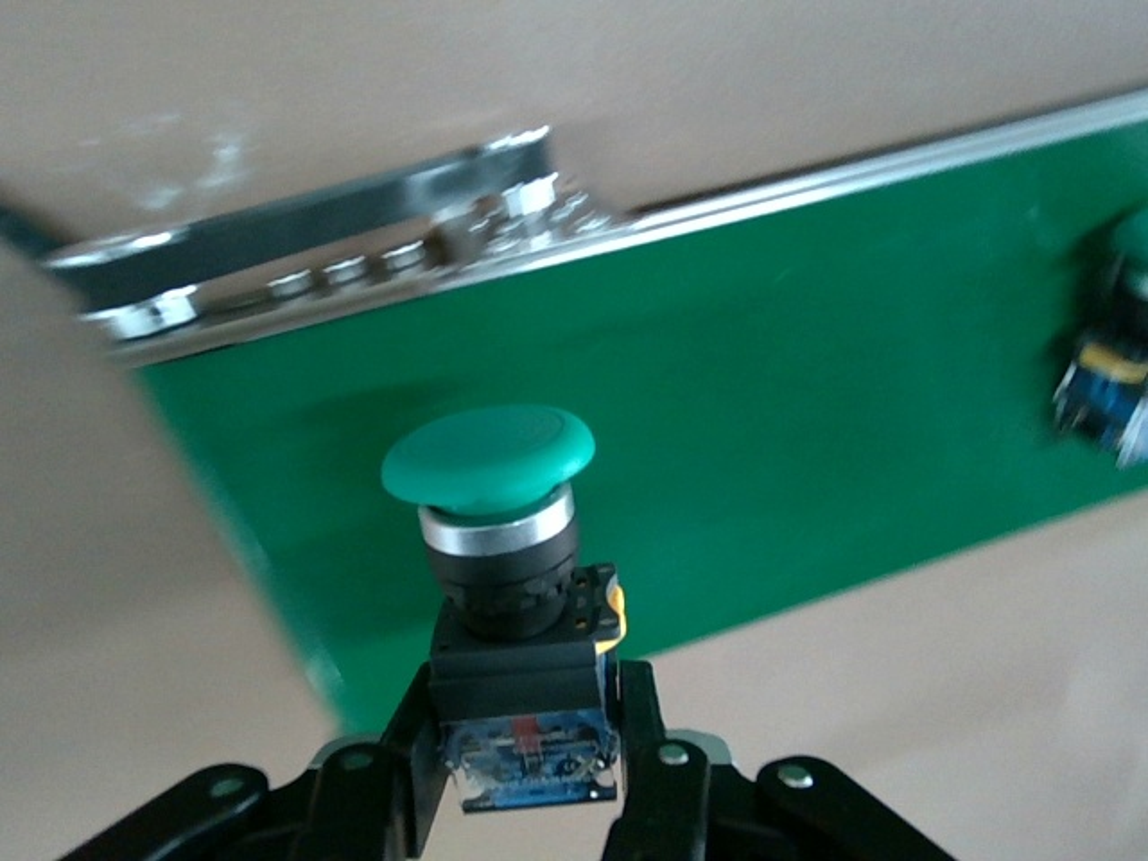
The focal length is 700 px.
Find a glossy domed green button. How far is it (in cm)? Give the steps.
Location: (488, 461)
Endpoints: (383, 482), (592, 440)
Span in pixels = √((592 - 383)² + (482 - 440)²) = 213 px
Actual span ≈ 4.0 cm
Distance from the camera = focal length × actual span / span in pixels = 700 × 4.0 / 213 = 13.1 cm
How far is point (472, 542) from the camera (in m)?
0.123
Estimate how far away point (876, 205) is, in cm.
19.2
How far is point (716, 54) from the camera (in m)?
0.231
